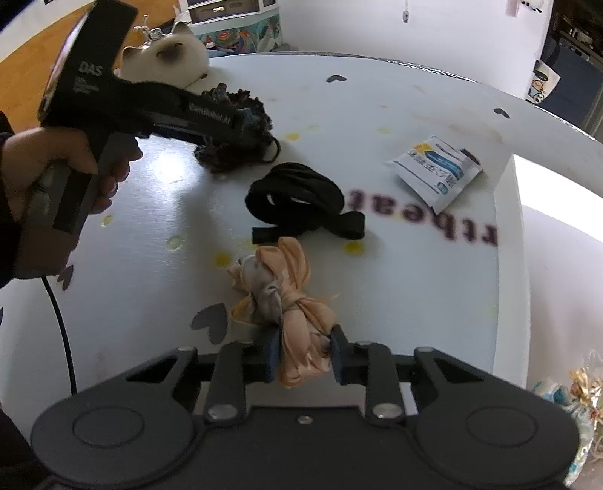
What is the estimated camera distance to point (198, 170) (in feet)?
0.893

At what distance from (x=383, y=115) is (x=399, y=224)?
164mm

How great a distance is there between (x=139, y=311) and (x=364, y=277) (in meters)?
0.175

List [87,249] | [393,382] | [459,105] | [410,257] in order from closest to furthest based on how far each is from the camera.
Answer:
[393,382], [410,257], [87,249], [459,105]

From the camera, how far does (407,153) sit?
0.796 ft

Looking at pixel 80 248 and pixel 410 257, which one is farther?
pixel 80 248

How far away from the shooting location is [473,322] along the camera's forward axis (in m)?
0.163

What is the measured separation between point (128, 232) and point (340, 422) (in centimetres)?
26.4

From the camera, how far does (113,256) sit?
8.87 inches

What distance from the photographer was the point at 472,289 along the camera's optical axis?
0.578 ft

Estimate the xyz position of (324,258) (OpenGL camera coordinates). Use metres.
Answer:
(0.017, -0.010, -0.202)

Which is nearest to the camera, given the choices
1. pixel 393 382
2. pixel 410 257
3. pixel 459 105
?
pixel 393 382

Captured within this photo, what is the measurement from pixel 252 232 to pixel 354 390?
13.4cm

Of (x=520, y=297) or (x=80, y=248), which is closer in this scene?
(x=520, y=297)

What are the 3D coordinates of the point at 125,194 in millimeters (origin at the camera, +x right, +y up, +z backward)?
(-199, 60, -270)

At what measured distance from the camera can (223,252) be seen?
21.4 centimetres

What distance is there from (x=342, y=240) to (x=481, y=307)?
4.60 inches

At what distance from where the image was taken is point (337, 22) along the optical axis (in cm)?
93.2

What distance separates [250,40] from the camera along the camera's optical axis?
2.819 ft

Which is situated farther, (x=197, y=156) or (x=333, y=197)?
(x=197, y=156)

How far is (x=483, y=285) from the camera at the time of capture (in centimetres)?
17.6

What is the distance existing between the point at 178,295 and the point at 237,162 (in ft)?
0.448

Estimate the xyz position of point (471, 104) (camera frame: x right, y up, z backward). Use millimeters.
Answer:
(244, 209, -316)
